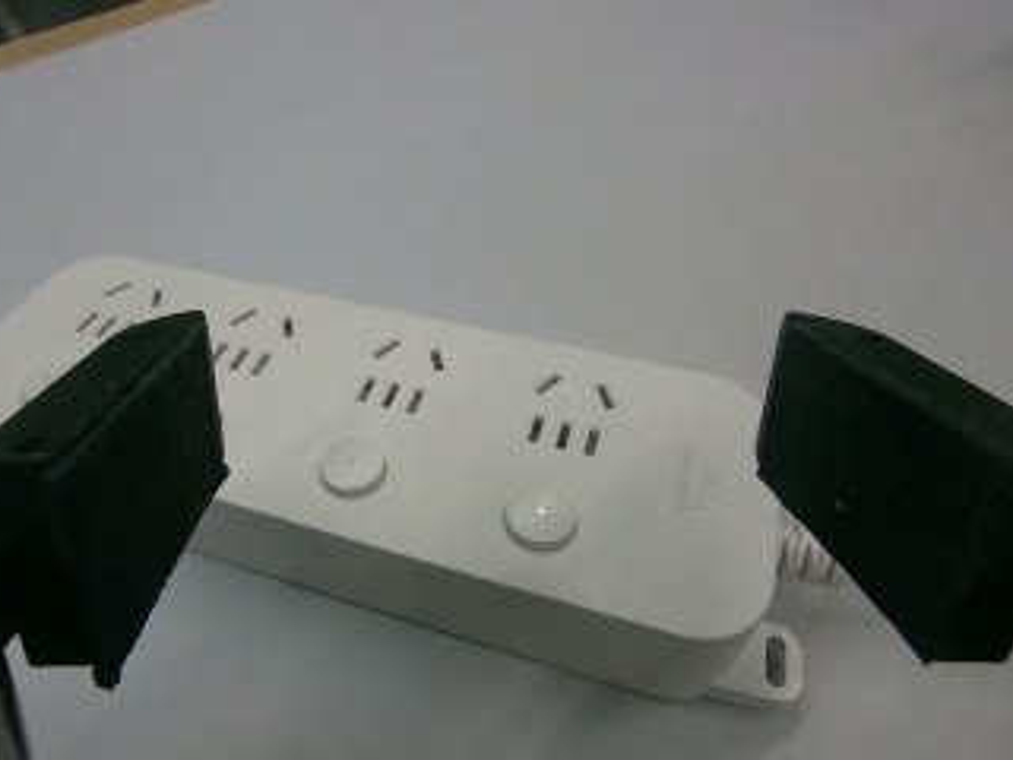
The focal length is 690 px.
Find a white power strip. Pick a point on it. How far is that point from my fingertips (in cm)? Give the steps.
Where the fingertips would meet: pixel (504, 392), depth ≈ 11.2 cm
White power strip: pixel (495, 482), depth ≈ 15.1 cm
Forward = object depth - fingertip depth = 15.1 - 11.2 = 3.9 cm
Right of the fingertips ≈ 0.1 cm
Down from the fingertips ≈ 2.0 cm
Total distance = √(forward² + right² + down²) = √(3.9² + 0.1² + 2.0²) = 4.4 cm
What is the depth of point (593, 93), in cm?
33.1
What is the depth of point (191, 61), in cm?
38.6
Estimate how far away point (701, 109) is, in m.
0.316
